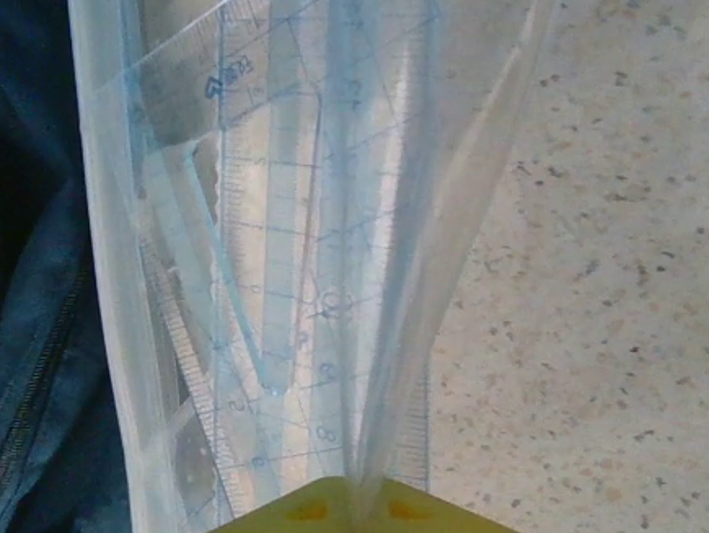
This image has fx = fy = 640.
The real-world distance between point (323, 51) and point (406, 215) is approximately 2.3 inches.
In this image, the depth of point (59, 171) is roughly 8.4 inches.
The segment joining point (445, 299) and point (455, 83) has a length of 2.5 inches.
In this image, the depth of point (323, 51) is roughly 7.7 inches.
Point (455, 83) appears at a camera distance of 7.1 inches.
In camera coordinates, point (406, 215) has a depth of 7.3 inches.
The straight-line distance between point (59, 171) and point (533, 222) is 6.1 inches.
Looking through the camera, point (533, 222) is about 7.0 inches away.
